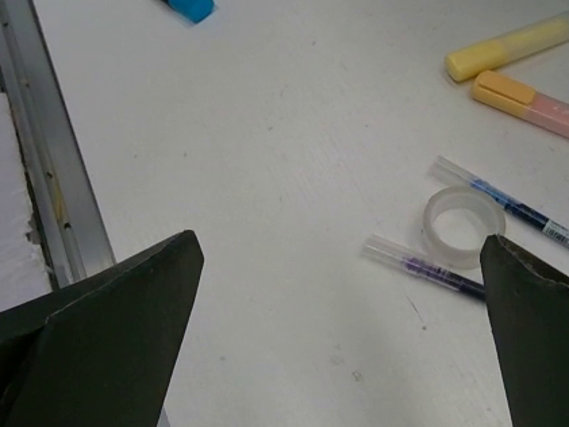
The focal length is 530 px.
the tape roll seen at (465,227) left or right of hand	right
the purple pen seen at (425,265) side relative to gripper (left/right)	right
